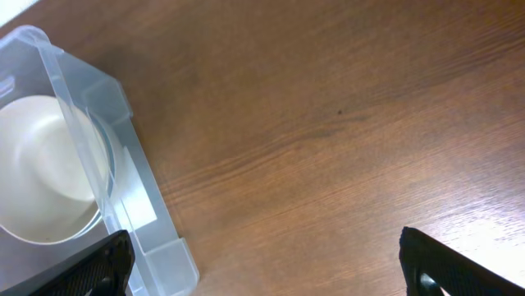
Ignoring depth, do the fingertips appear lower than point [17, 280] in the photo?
No.
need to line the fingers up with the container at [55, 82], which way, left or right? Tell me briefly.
The answer is left.
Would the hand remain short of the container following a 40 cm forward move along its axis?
no
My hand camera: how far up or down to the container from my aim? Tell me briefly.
1.5 cm up.
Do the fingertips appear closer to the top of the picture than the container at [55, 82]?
No.
